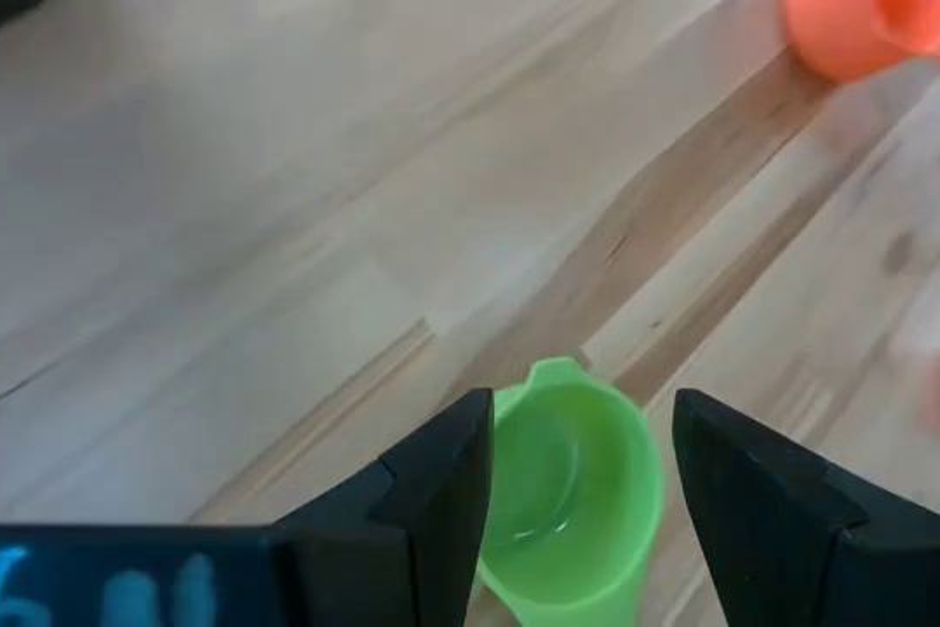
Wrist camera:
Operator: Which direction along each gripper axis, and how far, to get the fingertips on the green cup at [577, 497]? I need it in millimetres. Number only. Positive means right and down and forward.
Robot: [5, 100, 106]
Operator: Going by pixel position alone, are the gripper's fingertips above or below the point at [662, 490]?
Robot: Above.
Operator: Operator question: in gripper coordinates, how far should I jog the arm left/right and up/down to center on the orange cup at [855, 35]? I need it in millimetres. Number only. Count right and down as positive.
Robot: [163, -97]
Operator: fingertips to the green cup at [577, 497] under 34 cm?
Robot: Yes.
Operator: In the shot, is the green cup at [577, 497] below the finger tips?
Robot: Yes.
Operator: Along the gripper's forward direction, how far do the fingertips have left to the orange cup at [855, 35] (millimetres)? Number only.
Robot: 247
